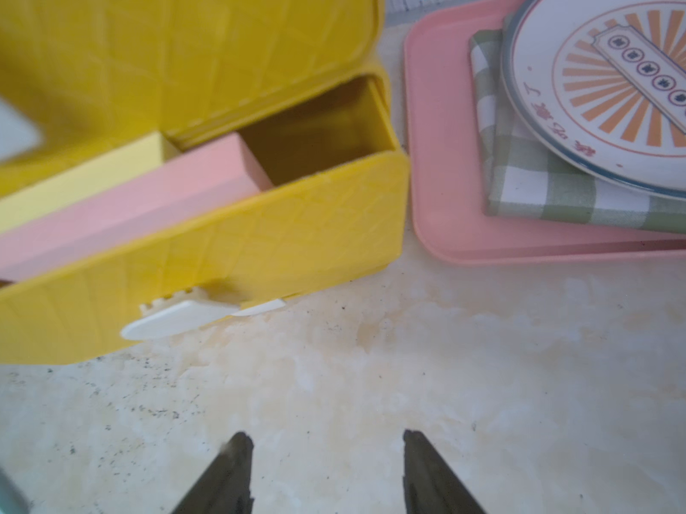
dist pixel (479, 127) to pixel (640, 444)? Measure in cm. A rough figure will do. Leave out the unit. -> 21
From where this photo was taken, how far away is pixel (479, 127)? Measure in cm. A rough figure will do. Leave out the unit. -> 23
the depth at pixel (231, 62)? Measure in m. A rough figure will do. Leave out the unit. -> 0.06
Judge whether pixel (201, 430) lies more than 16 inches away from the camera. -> no
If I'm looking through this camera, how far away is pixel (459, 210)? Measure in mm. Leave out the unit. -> 217
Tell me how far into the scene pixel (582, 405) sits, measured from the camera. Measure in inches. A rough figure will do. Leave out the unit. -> 7
